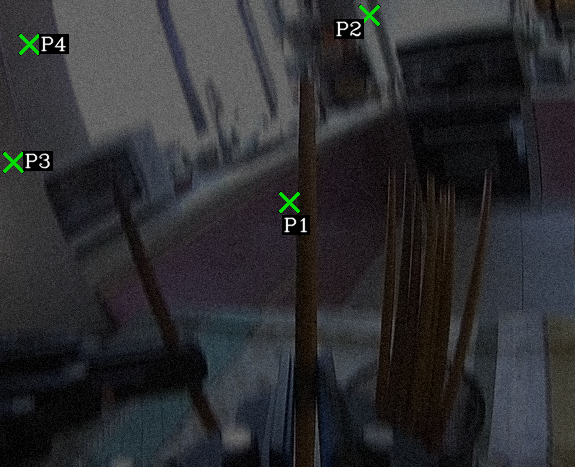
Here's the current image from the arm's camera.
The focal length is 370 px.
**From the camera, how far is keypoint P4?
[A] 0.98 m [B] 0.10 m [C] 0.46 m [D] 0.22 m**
A

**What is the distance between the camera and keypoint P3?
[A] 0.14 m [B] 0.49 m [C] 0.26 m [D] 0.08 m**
B

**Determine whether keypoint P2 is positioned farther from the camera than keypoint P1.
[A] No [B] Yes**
B

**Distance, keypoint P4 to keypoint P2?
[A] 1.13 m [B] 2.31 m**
B

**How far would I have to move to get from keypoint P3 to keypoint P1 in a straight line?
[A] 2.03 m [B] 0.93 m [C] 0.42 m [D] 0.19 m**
B

